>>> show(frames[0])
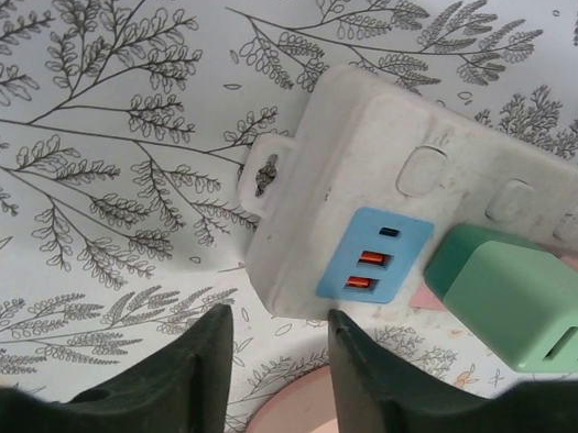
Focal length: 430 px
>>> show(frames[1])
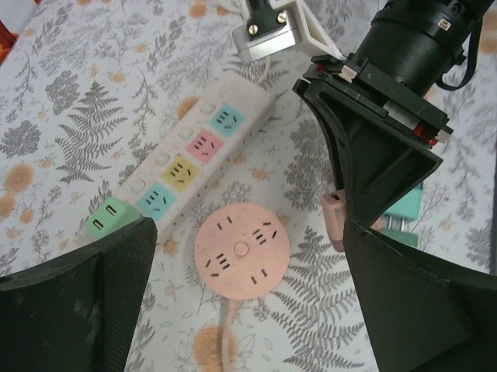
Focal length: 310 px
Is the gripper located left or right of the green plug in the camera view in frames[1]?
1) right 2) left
1
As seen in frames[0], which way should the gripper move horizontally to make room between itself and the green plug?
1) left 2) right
1
